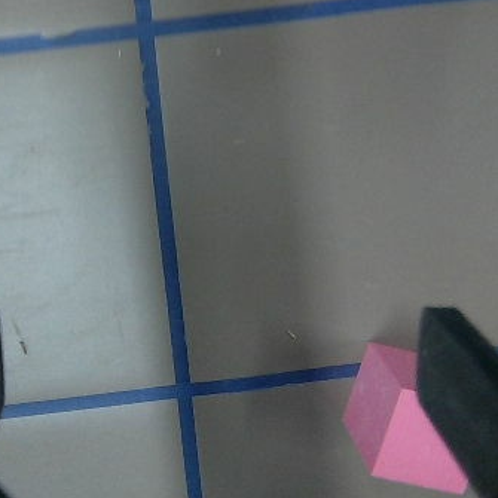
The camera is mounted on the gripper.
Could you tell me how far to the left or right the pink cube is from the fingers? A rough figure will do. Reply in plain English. Roughly 13 centimetres to the right for the pink cube.
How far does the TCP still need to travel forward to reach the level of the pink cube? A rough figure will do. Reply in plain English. Close to 22 centimetres.
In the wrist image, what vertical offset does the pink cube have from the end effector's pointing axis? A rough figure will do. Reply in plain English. Around 18 centimetres down, I think.
